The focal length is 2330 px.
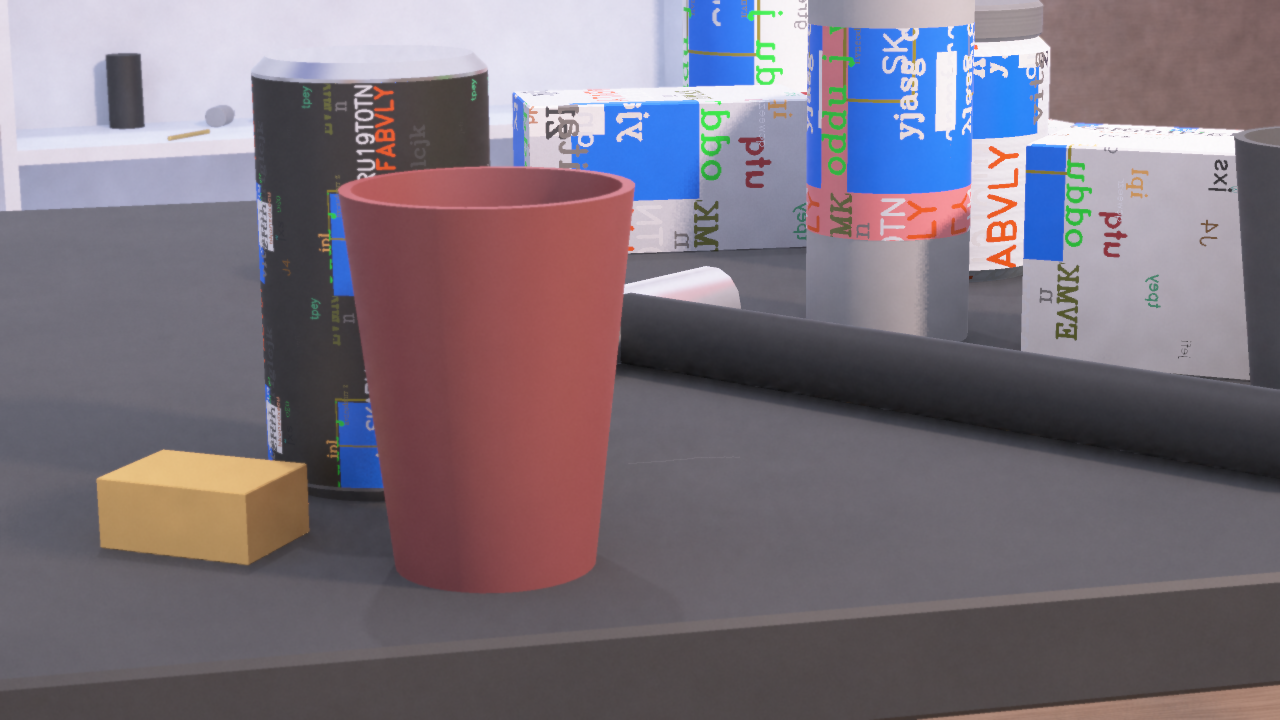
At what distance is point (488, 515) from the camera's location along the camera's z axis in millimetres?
564

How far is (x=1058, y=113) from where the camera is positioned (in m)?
4.74

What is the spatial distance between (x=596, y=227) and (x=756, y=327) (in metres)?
0.22

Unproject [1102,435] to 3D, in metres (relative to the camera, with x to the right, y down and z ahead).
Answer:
(0.136, 0.022, 0.687)

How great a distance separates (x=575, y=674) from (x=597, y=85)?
2150 millimetres

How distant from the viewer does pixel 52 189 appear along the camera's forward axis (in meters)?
2.46

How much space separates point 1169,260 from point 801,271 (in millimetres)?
234

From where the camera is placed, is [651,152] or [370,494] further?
[651,152]

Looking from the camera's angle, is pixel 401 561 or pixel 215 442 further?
pixel 215 442

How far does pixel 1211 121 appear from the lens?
4883 millimetres

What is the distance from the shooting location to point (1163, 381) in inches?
26.70

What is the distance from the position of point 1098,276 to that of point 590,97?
1.054 ft

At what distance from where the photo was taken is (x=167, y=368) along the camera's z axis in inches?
32.28

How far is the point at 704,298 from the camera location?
837mm

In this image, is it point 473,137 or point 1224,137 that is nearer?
point 473,137

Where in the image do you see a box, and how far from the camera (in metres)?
(682, 159), 1.032 metres

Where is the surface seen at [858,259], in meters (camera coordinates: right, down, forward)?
(0.078, -0.036, 0.833)

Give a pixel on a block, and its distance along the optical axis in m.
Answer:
[203,506], 0.595 m

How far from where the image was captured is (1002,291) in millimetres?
946
